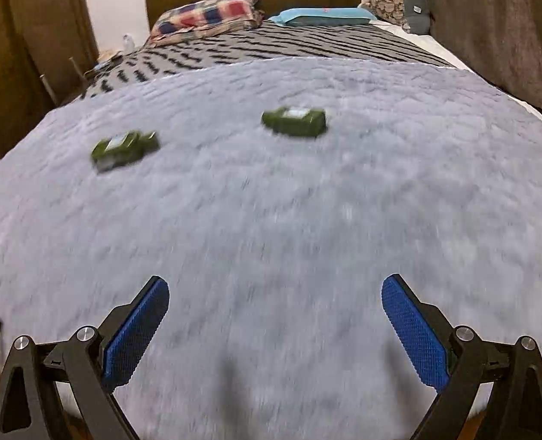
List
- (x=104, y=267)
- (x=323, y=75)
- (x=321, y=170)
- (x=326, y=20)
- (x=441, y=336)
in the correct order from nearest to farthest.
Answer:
1. (x=441, y=336)
2. (x=104, y=267)
3. (x=321, y=170)
4. (x=323, y=75)
5. (x=326, y=20)

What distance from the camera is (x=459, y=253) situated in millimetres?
181

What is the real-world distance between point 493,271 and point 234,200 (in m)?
0.246

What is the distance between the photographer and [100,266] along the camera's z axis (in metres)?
0.210

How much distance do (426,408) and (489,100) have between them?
0.614 metres

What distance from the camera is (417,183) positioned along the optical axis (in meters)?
0.238

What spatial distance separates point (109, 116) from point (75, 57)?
1629mm

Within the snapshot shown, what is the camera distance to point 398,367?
0.138 metres

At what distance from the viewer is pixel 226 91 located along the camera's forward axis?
0.458 meters

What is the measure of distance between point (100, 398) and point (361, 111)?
41.4cm

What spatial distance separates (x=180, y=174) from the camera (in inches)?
11.48

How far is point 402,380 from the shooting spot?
0.135m

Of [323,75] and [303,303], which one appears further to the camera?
[323,75]

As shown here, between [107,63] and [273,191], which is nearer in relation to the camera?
[273,191]

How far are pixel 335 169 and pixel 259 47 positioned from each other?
29.26 inches

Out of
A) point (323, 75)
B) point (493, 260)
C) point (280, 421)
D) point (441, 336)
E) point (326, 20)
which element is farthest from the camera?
point (326, 20)

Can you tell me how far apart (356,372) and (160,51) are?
4.940ft

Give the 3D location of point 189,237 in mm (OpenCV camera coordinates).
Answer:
(-70, 16, 221)

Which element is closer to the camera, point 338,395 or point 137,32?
point 338,395

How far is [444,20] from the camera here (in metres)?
0.744

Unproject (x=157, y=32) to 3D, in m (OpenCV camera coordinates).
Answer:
(-0.661, -1.062, 1.139)

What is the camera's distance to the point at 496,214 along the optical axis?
200mm

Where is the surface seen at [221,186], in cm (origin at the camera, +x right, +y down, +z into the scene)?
(-5.0, -3.3, 26.4)
